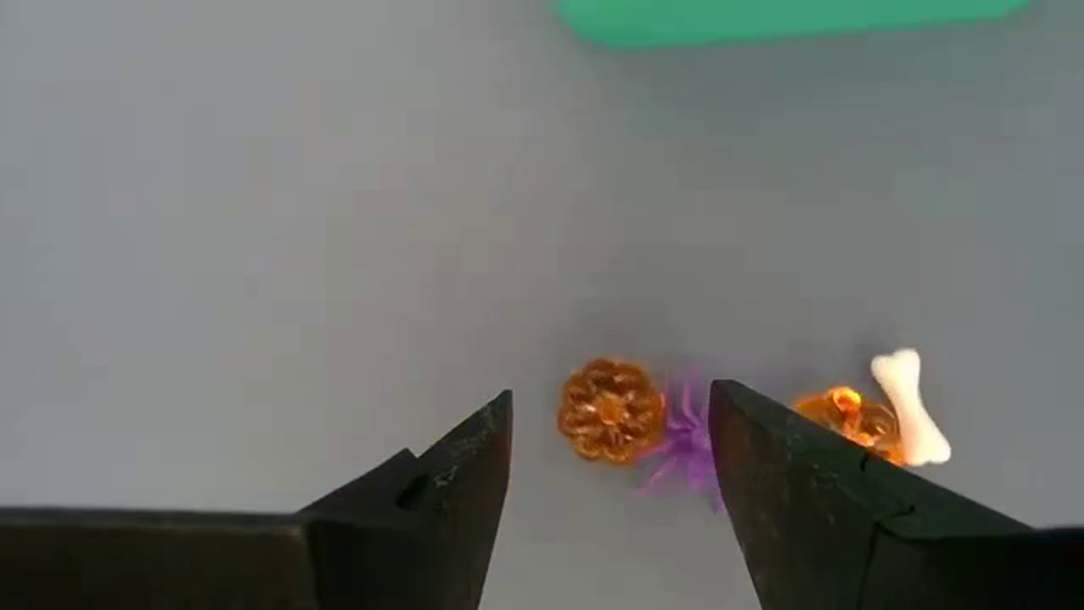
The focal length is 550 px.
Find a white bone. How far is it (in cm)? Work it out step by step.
Position in the image: (898, 366)
Endpoints: (892, 355), (928, 461)
Span in the image = √((928 − 892)² + (461 − 355)²) = 112 px
Real span ≈ 2.4 cm
Distance = focal length × real span ÷ span in the image = 550 × 2.4 ÷ 112 = 11.8 cm
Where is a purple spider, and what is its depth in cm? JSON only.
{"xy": [683, 449], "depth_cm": 12.9}
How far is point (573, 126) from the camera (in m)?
0.13
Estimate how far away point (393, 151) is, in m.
0.13
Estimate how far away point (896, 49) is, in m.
0.12
